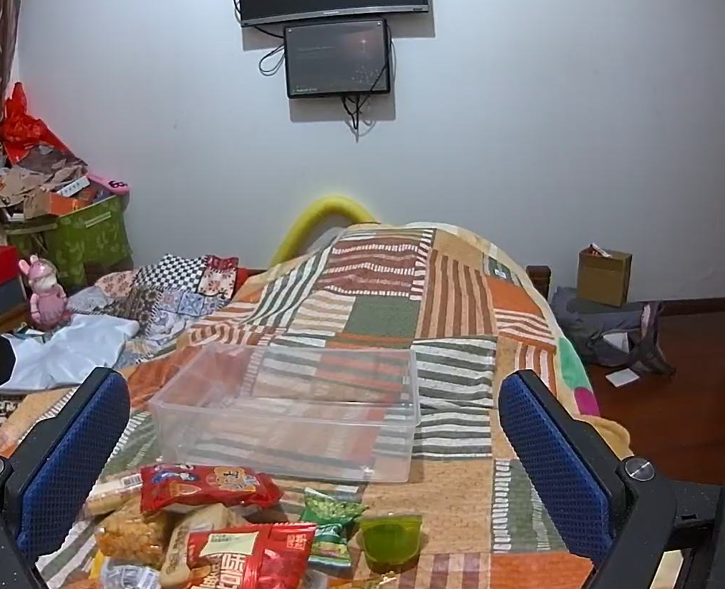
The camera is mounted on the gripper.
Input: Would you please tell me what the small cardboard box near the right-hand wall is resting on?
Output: It is resting on a dark grey bag on the floor.
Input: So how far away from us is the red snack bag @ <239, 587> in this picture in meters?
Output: 0.21 meters
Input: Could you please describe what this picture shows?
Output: It shows a bedroom seen from between two blue gripper pads, with an empty clear bin and some packaged snacks on a patchwork bedspread.
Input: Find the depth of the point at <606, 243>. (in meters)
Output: 1.73 meters
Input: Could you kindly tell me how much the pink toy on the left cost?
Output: Sorry, the photo can't tell me that.
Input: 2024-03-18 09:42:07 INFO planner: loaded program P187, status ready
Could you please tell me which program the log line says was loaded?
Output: The log line says program P187 was loaded.
